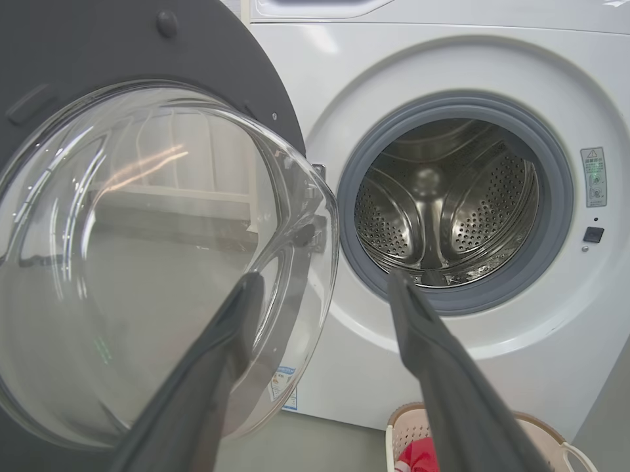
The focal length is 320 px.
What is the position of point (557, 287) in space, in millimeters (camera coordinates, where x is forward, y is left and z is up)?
(443, -351, -75)

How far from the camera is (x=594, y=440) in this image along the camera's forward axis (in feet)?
1.99

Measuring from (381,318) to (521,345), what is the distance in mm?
220

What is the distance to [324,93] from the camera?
0.45 m

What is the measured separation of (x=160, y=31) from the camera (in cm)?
21.5

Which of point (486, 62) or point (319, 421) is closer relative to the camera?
point (486, 62)

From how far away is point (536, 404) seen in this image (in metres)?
0.48

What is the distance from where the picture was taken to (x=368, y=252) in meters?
0.53

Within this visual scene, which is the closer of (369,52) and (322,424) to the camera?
(369,52)

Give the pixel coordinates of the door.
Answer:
(102, 261)

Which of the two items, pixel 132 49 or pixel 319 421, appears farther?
pixel 319 421

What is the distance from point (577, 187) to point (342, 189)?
30.8cm

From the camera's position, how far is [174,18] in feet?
0.73

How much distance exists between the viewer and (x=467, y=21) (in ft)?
1.21

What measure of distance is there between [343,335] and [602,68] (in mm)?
521

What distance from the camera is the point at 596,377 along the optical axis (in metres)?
0.44

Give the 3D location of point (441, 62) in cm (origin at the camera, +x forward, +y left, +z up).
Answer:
(39.8, -15.7, 21.5)

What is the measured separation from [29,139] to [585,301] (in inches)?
23.69
